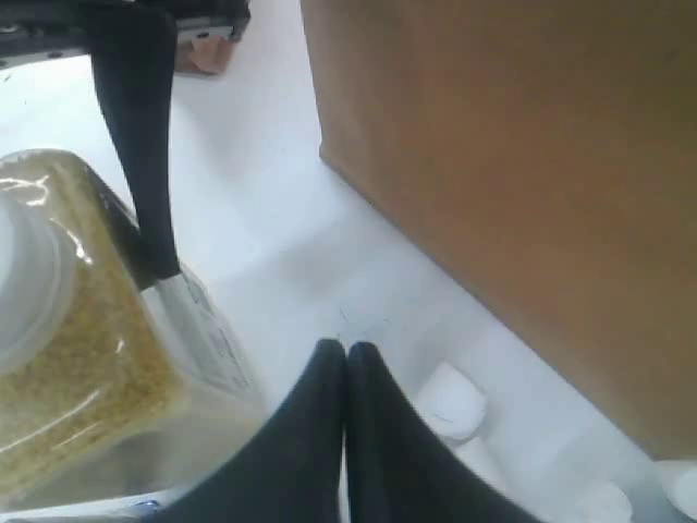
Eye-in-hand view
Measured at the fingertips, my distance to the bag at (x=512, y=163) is 7.5 centimetres.
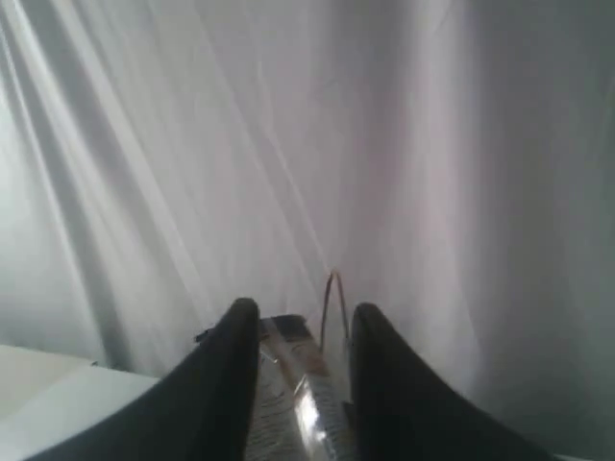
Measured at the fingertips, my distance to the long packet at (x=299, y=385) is 21.3 centimetres.
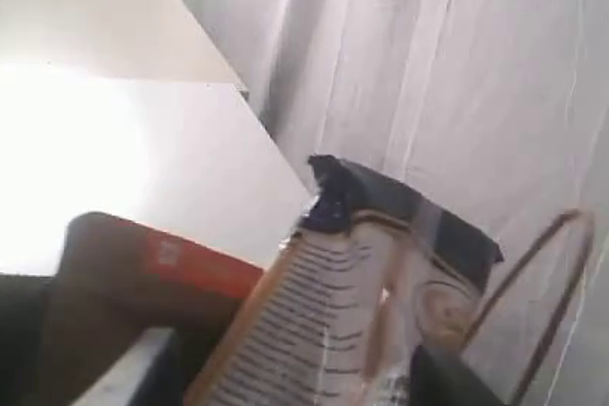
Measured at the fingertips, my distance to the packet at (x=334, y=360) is 11.9 centimetres.
